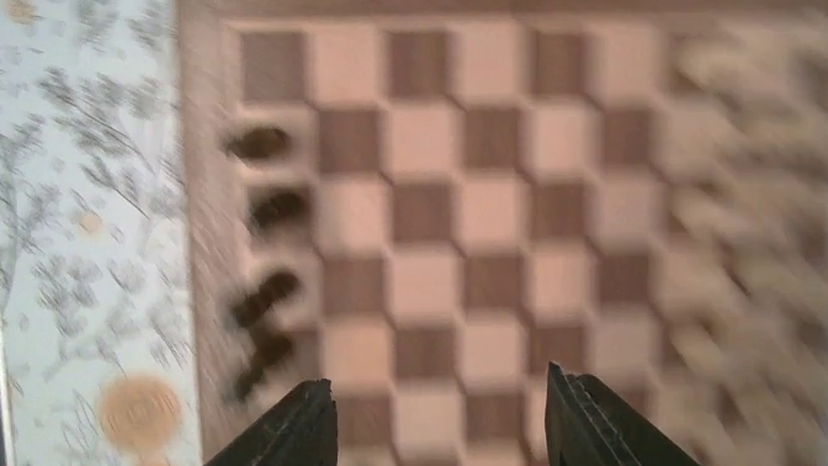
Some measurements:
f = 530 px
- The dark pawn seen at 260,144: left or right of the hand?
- left
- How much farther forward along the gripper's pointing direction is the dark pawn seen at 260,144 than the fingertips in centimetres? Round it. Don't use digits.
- fourteen centimetres
